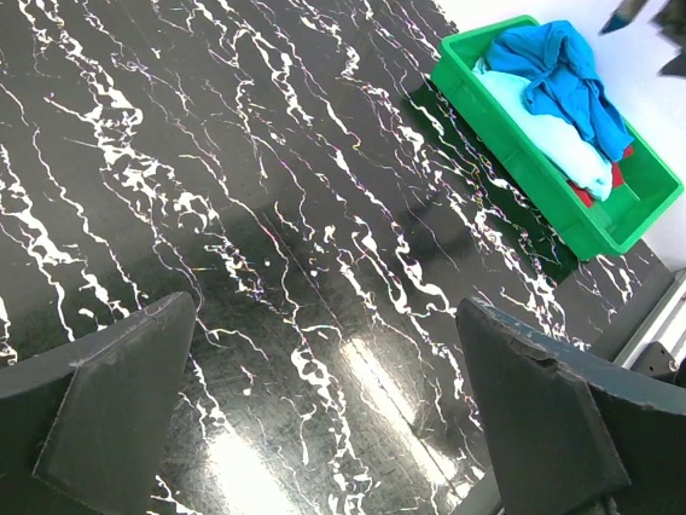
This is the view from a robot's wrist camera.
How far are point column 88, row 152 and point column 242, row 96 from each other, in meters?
It comes to 0.19 m.
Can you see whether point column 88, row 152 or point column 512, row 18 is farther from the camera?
Point column 512, row 18 is the more distant one.
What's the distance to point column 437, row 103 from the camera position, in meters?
Around 0.68 m.
